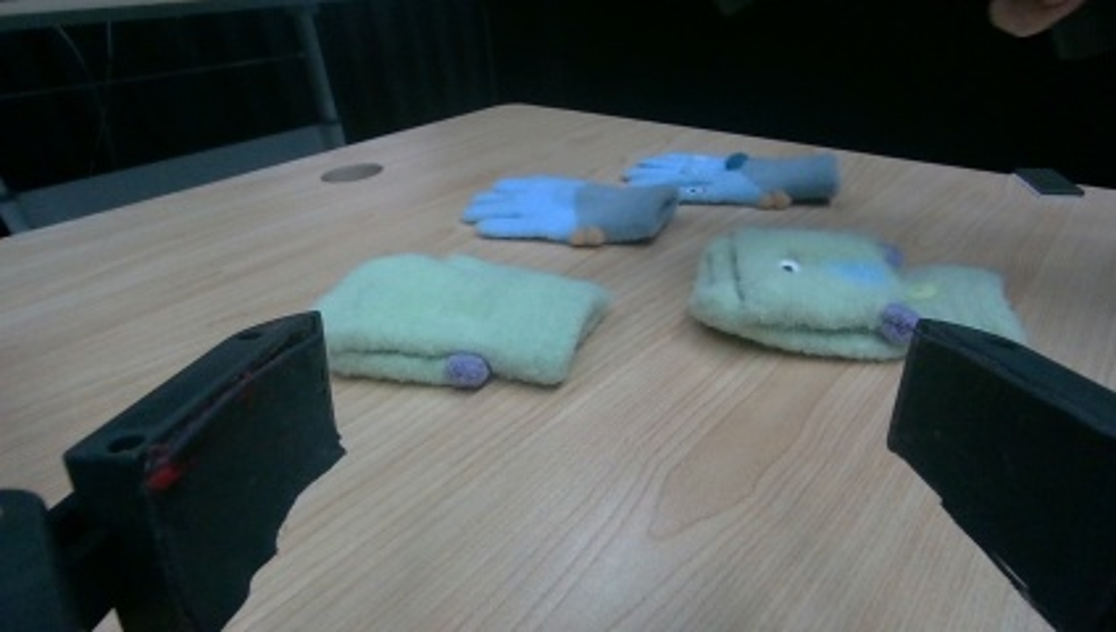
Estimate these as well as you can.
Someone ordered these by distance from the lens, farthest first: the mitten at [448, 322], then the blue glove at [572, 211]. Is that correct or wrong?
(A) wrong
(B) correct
A
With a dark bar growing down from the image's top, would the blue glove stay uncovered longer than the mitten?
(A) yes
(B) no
B
